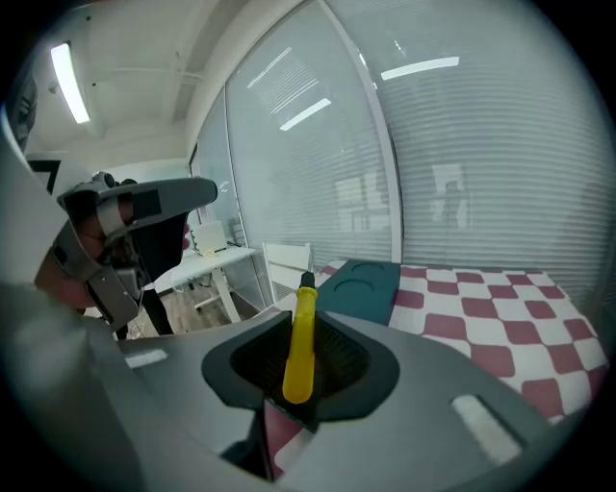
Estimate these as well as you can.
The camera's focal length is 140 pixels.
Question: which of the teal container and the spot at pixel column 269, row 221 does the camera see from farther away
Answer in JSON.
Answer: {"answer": "spot at pixel column 269, row 221"}

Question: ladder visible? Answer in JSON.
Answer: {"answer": false}

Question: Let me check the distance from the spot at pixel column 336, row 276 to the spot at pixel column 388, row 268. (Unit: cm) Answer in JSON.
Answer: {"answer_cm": 12.5}

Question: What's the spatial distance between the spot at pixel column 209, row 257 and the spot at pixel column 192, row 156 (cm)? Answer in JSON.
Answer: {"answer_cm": 204.1}

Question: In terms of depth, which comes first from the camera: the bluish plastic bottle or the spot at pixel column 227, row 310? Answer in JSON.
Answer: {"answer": null}

